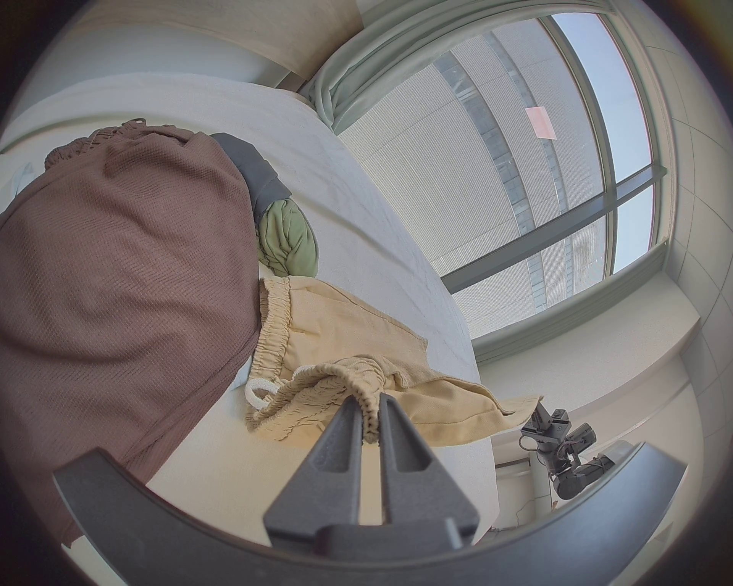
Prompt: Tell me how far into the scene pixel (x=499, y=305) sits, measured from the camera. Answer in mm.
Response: 1573mm

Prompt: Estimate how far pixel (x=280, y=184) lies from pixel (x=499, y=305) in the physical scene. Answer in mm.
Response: 1892mm

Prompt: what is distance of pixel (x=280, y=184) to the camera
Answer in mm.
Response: 253mm

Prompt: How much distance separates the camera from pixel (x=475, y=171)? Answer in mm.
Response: 985mm

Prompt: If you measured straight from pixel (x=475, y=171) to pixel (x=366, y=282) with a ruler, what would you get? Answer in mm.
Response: 1122mm

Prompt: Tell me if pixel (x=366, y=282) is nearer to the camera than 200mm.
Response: nope

